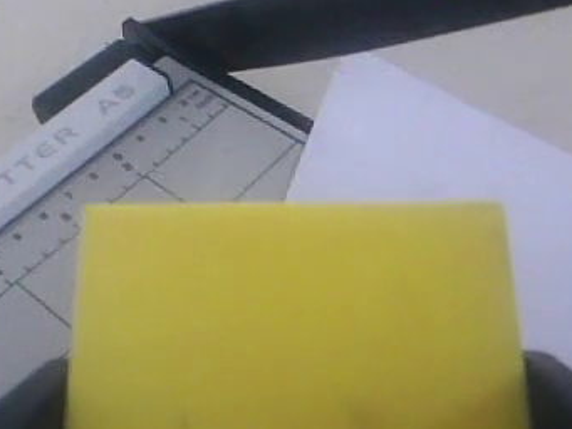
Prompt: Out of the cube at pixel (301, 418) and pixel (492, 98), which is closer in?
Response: The cube at pixel (301, 418)

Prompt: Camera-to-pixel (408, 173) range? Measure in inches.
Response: Approx. 9.8 in

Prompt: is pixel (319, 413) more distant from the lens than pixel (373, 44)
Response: No

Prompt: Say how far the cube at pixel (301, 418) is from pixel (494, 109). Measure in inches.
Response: Approx. 9.1 in

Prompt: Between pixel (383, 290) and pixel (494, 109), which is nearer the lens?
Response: Pixel (383, 290)

